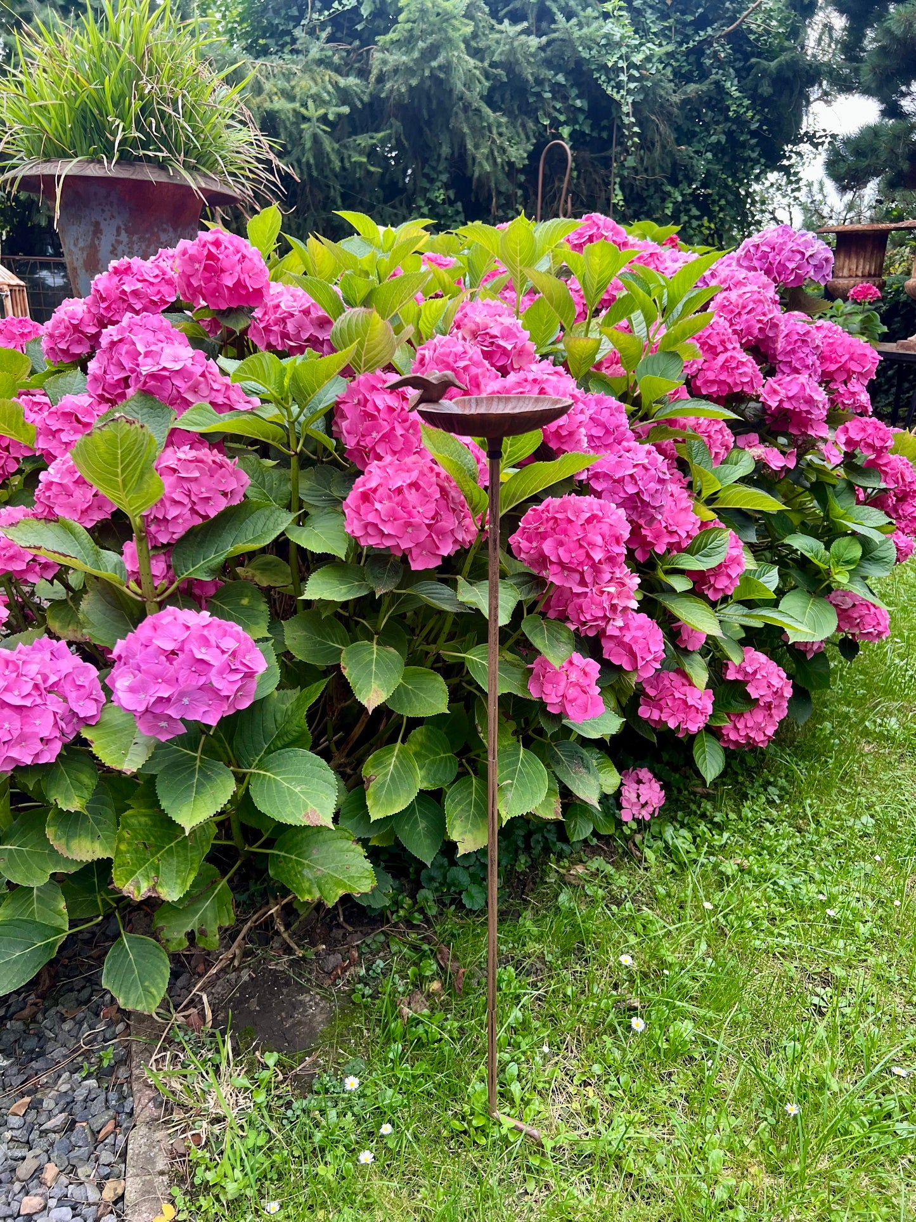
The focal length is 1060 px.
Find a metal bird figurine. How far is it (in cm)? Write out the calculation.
Pixel: (428, 386)
Endpoints: (385, 387), (466, 386)
Size in pixels = √((466 - 385)² + (387 - 386)²) = 81 px
Physical size ≈ 9.9 cm
Depth = focal length × physical size / size in pixels = 1060 × 9.9 / 81 = 129.6 cm
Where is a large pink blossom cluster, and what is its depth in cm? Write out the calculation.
Pixel: (159, 368)
Endpoints: (98, 349), (254, 401)
Size in pixels = √((254 - 98)² + (401 - 349)²) = 164 px
Physical size ≈ 25.2 cm
Depth = focal length × physical size / size in pixels = 1060 × 25.2 / 164 = 162.9 cm
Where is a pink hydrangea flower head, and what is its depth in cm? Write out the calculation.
Pixel: (183, 671)
Endpoints: (108, 685), (263, 655)
Size in pixels = √((263 - 108)² + (685 - 655)²) = 158 px
Physical size ≈ 21.0 cm
Depth = focal length × physical size / size in pixels = 1060 × 21.0 / 158 = 140.9 cm
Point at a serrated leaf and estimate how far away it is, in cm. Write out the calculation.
Pixel: (320, 864)
Endpoints: (271, 852), (374, 877)
Size in pixels = √((374 - 271)² + (877 - 852)²) = 106 px
Physical size ≈ 16.5 cm
Depth = focal length × physical size / size in pixels = 1060 × 16.5 / 106 = 165.0 cm
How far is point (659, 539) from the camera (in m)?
2.059
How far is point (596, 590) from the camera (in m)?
1.754
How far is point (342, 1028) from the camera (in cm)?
179.0
